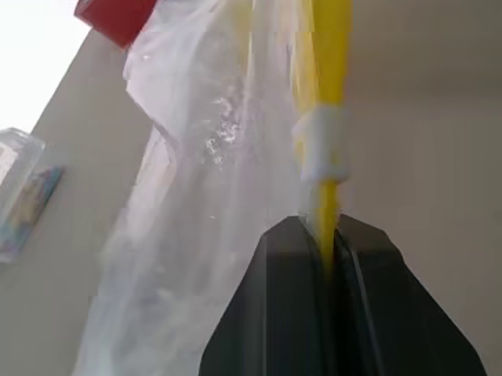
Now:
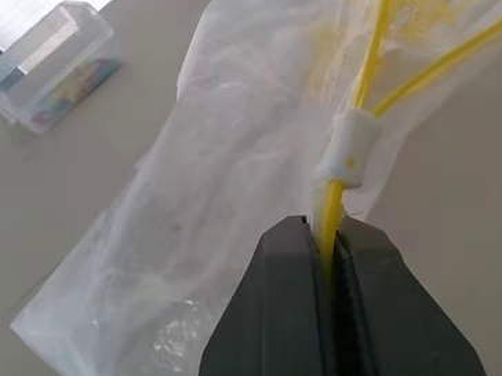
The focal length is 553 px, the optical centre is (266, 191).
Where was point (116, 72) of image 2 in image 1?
[61, 180]
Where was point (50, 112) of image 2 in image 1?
[13, 239]
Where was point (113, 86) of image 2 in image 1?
[63, 193]
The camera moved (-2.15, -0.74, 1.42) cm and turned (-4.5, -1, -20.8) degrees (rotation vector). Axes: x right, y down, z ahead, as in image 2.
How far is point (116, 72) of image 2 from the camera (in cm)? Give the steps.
Match in image 1: (61, 180)
Lens distortion: small
With the camera's turn undone = (61, 180) rotated by (4.5, 1, 20.8) degrees = (95, 67)
Parallax in x = 95 - 116 = -21 px
Pixels from centre = 95 - 266 = -171 px
Depth = (focal length · move right - pixels from centre · move ahead) / parallax = (553 · (-2.15) - (-171) · 1.42) / (-21) = (-1188.95 - (-242.82)) / (-21) = -946.13 / (-21) = 45.1 cm
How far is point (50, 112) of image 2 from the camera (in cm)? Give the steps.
Match in image 1: (13, 239)
Lens distortion: small
With the camera's turn undone = (13, 239) rotated by (4.5, 1, 20.8) degrees = (31, 106)
Parallax in x = 31 - 50 = -19 px
Pixels from centre = 31 - 266 = -235 px
Depth = (focal length · move right - pixels from centre · move ahead) / parallax = (553 · (-2.15) - (-235) · 1.42) / (-19) = (-1188.95 - (-333.7)) / (-19) = -855.25 / (-19) = 45.0 cm
